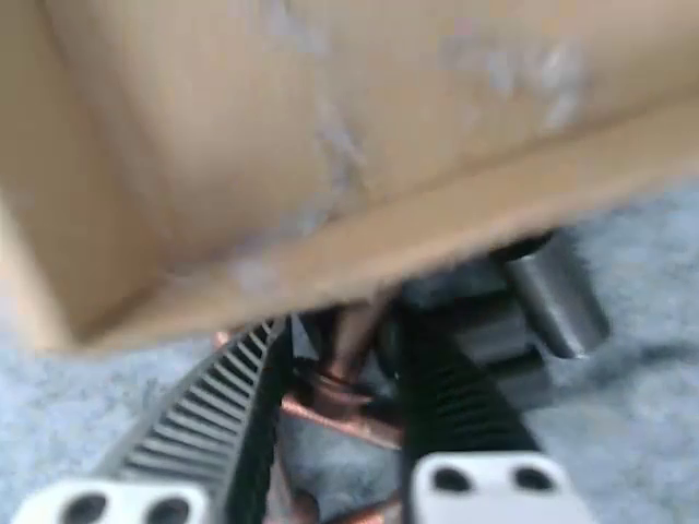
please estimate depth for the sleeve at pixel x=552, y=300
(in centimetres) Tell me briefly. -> The depth of the sleeve at pixel x=552, y=300 is 11.8 centimetres.
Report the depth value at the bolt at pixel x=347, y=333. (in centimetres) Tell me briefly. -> The depth of the bolt at pixel x=347, y=333 is 11.8 centimetres.
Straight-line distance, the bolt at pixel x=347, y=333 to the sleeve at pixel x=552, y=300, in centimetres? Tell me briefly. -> The bolt at pixel x=347, y=333 and the sleeve at pixel x=552, y=300 are 4.9 centimetres apart.
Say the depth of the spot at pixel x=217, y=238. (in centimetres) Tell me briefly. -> Seen from the camera, the spot at pixel x=217, y=238 lies at a depth of 12.3 centimetres.
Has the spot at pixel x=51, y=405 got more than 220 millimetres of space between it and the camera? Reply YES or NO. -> NO
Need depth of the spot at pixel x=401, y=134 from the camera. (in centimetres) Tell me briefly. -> The spot at pixel x=401, y=134 lies at roughly 11.4 centimetres from the camera.
